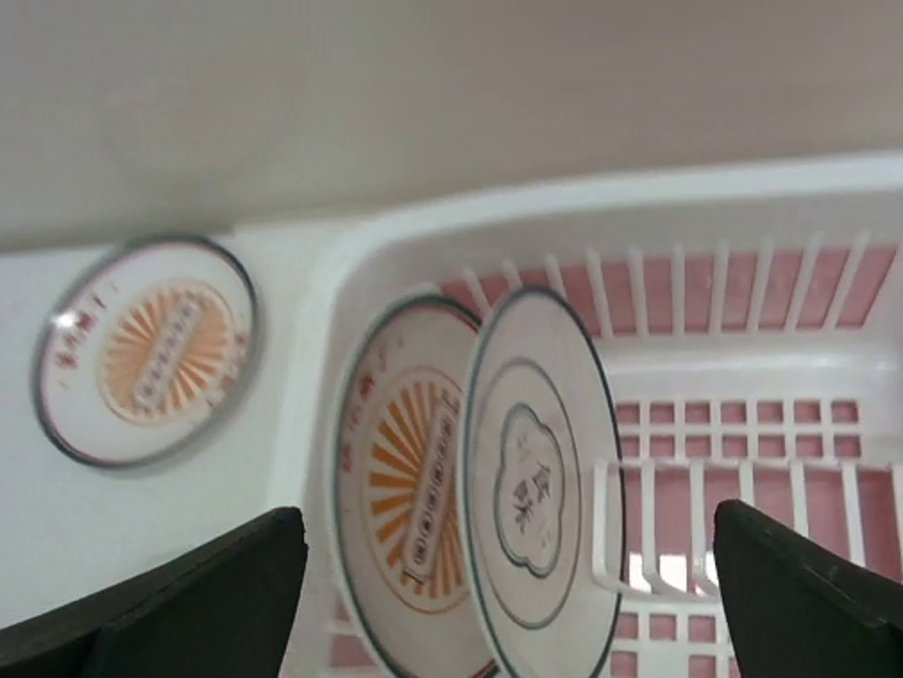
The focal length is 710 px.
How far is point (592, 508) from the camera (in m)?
0.365
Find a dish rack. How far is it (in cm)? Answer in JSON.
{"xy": [848, 346], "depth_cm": 38.8}
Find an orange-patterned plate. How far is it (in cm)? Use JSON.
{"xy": [149, 340], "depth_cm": 50.7}
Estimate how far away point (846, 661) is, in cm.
8.6
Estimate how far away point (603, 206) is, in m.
0.299
